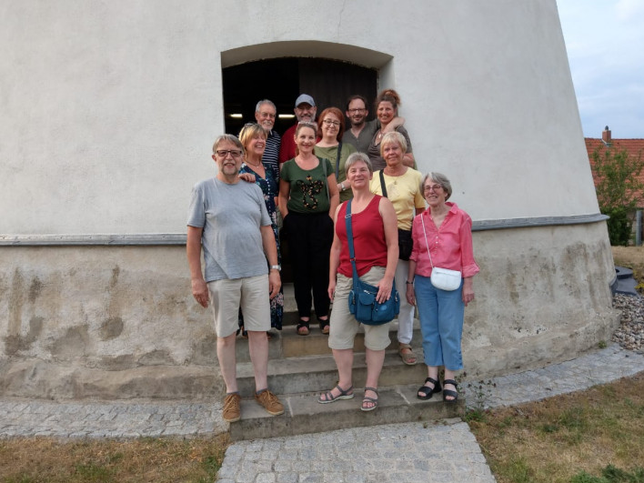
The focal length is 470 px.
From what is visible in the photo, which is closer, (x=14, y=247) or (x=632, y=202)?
(x=14, y=247)

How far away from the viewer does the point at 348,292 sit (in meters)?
3.59

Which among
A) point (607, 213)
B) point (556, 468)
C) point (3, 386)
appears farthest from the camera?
point (607, 213)

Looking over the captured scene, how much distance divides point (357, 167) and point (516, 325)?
2.83 m

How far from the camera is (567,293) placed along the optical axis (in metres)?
5.44

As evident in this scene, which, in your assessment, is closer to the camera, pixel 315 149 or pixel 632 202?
pixel 315 149

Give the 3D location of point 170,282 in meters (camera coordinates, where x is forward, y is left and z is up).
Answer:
(4.47, 1.44, -0.39)

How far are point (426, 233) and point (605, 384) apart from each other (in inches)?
100

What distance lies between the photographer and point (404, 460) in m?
3.28

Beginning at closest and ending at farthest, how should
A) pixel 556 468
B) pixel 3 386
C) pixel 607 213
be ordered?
1. pixel 556 468
2. pixel 3 386
3. pixel 607 213

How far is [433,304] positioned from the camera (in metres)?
3.78

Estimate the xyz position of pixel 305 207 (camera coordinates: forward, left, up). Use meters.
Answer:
(4.13, 0.15, 0.30)

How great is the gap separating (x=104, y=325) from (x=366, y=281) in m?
2.60

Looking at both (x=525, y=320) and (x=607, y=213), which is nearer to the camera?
(x=525, y=320)

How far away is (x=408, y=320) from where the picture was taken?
4.19m

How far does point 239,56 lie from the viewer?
4.83 m

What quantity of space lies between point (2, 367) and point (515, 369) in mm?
5096

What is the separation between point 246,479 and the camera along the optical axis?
310 centimetres

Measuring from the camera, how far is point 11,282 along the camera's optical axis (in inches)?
179

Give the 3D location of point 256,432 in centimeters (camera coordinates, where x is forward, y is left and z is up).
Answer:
(357, 50, -146)

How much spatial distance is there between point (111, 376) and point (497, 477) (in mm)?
3370

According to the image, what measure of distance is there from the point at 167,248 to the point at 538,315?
403cm

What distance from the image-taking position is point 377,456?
3.33m
